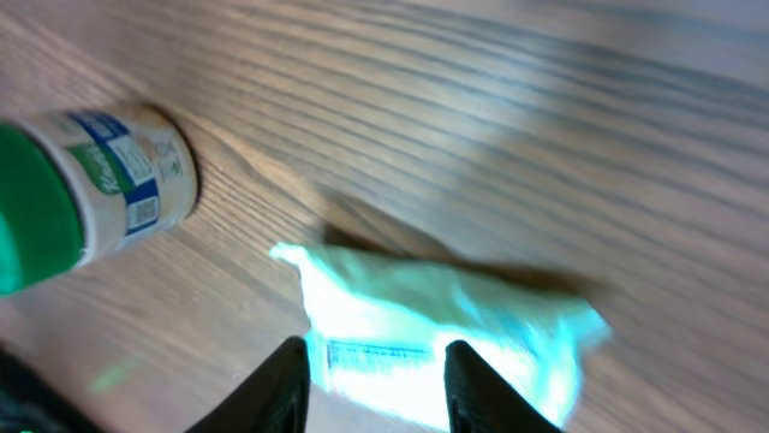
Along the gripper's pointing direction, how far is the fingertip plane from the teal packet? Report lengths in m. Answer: About 0.054 meters
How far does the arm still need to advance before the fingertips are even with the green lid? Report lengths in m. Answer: About 0.051 meters
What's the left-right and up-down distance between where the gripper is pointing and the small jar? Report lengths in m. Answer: 0.114 meters left; 0.020 meters up
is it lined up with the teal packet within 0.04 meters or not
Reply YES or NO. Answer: YES
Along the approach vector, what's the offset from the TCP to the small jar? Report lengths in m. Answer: About 0.076 meters
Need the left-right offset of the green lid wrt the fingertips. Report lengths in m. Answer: 0.122 meters left
